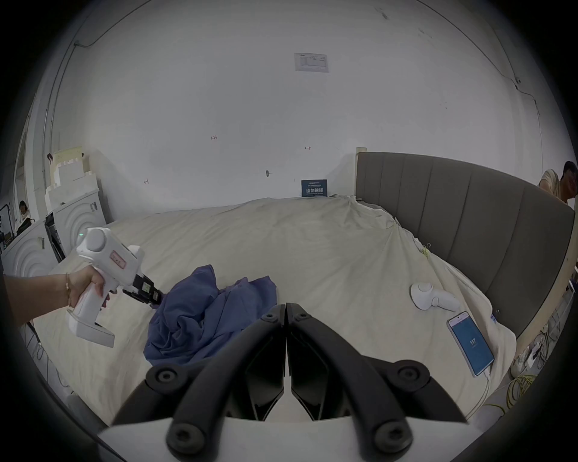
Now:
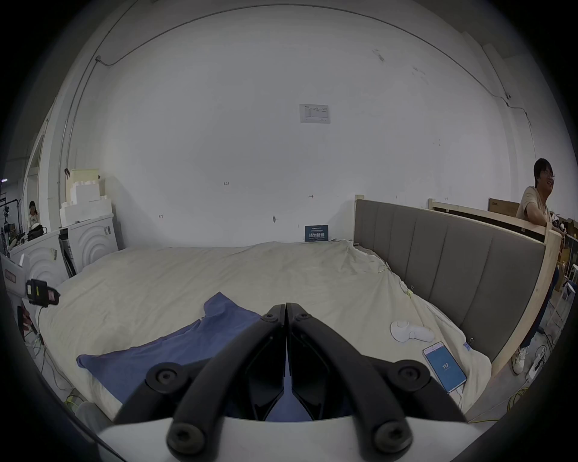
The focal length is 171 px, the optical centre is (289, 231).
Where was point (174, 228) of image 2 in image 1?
[161, 192]
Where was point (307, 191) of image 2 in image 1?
[304, 142]
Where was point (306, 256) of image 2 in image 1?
[303, 210]
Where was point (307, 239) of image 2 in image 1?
[304, 194]
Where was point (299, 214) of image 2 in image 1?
[295, 168]
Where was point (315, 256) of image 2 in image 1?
[314, 210]
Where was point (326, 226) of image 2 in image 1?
[325, 181]
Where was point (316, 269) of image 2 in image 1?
[316, 223]
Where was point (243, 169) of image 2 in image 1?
[231, 121]
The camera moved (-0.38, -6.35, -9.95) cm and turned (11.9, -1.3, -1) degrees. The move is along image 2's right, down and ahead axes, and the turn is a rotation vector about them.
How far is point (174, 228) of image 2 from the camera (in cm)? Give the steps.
Match in image 1: (161, 192)
Lens distortion: too large to triangulate
Depth ~ 118.9 cm
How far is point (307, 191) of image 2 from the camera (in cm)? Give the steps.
Match in image 1: (304, 142)
Lens distortion: too large to triangulate
Depth ~ 118.3 cm
